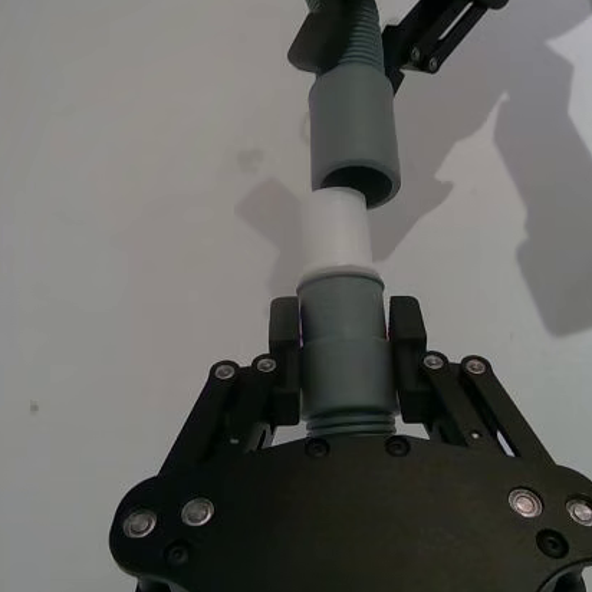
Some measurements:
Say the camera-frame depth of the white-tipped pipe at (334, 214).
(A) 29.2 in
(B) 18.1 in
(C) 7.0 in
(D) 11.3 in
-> C
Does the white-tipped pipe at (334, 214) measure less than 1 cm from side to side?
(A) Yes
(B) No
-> B
